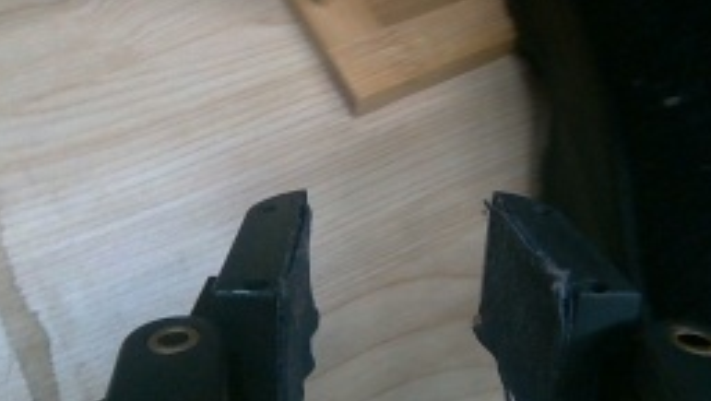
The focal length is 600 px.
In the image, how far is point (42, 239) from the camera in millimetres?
165

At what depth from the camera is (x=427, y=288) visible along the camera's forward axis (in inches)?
6.66

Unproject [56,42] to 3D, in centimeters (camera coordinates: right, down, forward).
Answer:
(-9.6, -5.1, 19.2)

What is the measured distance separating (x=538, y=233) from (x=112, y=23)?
165mm

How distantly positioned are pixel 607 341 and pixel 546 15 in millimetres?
128

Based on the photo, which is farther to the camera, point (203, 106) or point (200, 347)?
point (203, 106)

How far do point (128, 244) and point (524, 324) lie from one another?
11.9 centimetres

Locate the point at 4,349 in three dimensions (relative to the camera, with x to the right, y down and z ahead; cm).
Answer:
(-9.1, 3.9, 15.1)

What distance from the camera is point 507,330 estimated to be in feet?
0.305

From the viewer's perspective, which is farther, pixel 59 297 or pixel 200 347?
pixel 59 297

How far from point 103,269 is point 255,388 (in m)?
0.103

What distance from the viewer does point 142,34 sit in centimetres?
19.7

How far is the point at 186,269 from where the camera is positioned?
0.541ft

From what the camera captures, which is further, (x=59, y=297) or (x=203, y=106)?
(x=203, y=106)

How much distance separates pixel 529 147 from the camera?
0.192 meters

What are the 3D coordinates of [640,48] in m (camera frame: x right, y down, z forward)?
(0.068, -0.036, 0.145)

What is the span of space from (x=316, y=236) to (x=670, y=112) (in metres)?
0.095

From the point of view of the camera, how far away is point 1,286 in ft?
0.518

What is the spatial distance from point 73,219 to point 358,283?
83 millimetres

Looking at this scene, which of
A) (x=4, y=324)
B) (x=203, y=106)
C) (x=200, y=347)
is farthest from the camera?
(x=203, y=106)

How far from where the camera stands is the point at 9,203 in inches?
6.63

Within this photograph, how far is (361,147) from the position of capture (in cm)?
18.7

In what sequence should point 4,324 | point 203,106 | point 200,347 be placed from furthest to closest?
point 203,106 > point 4,324 > point 200,347
